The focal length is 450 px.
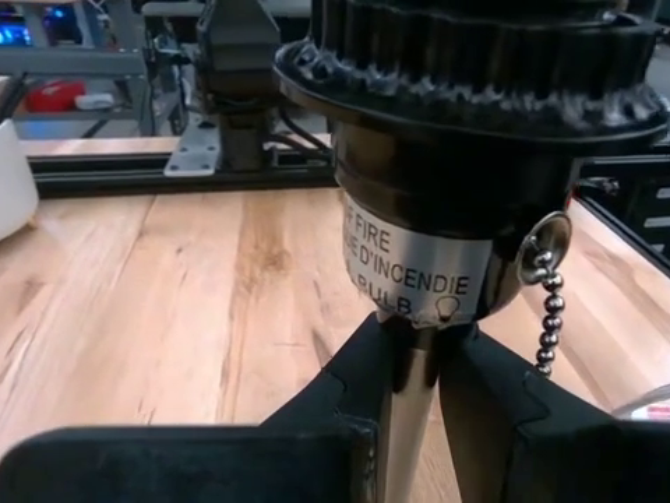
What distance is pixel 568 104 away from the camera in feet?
0.196

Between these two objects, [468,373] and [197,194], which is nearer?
[468,373]

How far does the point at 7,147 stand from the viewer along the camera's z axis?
357mm

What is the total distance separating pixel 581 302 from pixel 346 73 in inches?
11.58

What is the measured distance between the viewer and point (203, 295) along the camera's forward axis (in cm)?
31.4

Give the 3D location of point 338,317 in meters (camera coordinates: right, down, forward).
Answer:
(0.003, 0.043, 0.293)

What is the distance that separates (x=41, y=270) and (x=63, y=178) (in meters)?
0.132

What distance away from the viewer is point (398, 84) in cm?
6.4

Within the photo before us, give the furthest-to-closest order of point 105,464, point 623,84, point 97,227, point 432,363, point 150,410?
1. point 97,227
2. point 150,410
3. point 432,363
4. point 623,84
5. point 105,464

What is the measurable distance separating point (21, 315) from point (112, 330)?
6.2cm

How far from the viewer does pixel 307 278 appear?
0.327 m

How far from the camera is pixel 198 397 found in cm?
24.7

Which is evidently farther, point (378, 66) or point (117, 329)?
point (117, 329)

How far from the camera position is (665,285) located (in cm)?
31.2

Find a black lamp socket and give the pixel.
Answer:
(468, 154)

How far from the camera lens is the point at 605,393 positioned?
9.27 inches

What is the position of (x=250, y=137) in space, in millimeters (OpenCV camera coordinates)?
(-80, -110, 447)

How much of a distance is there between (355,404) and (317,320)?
23.2 cm
